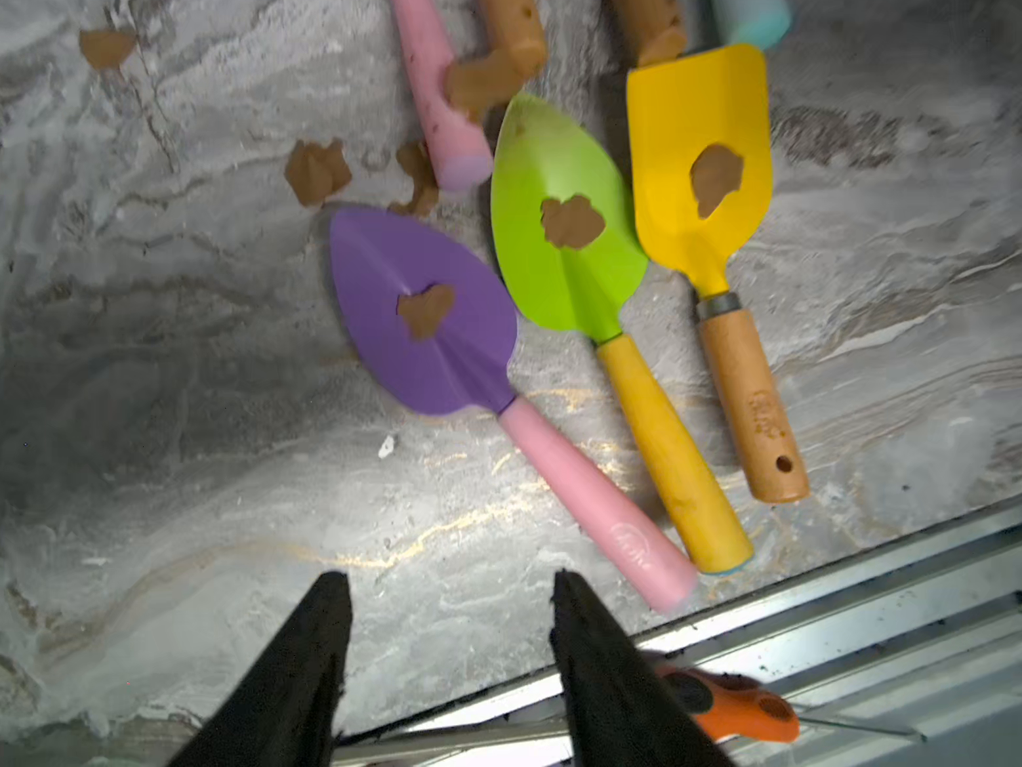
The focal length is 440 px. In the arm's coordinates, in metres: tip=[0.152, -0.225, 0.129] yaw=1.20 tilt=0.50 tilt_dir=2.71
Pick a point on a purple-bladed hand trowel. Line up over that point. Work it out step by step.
Purple-bladed hand trowel: pixel (393, 256)
Going straight down, the gripper lands at: (448, 470)
Error right in the picture ≈ -0.025 m
Error up in the picture ≈ 0.095 m
Picture right, in the arm's axes = (cos(yaw), sin(yaw)) = (cos(1.20), sin(1.20)) = (0.362, 0.932)
Picture up, in the arm's axes = (-sin(yaw), cos(yaw)) = (-0.932, 0.362)
Move = error right × picture right + error up × picture up = -0.025 × (0.362, 0.932) + 0.095 × (-0.932, 0.362) = (-0.098, 0.011) m
Goal = tip + move = (0.152, -0.225) + (-0.098, 0.011) = (0.054, -0.214) m
Length of the move = √((-0.098)² + 0.011²) = 0.099 m
Lined up before moving (within 0.02 m)? 0.099 ≥ 0.02, so no
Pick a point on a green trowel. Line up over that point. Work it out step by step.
Green trowel: pixel (568, 248)
Going straight down, the gripper lands at: (448, 470)
Error right in the picture ≈ 0.058 m
Error up in the picture ≈ 0.102 m
Picture right, in the arm's axes = (cos(yaw), sin(yaw)) = (cos(1.20), sin(1.20)) = (0.362, 0.932)
Picture up, in the arm's axes = (-sin(yaw), cos(yaw)) = (-0.932, 0.362)
Move = error right × picture right + error up × picture up = 0.058 × (0.362, 0.932) + 0.102 × (-0.932, 0.362) = (-0.074, 0.091) m
Goal = tip + move = (0.152, -0.225) + (-0.074, 0.091) = (0.078, -0.134) m
Length of the move = √((-0.074)² + 0.091²) = 0.117 m
Lined up before moving (within 0.02 m)? 0.117 ≥ 0.02, so no
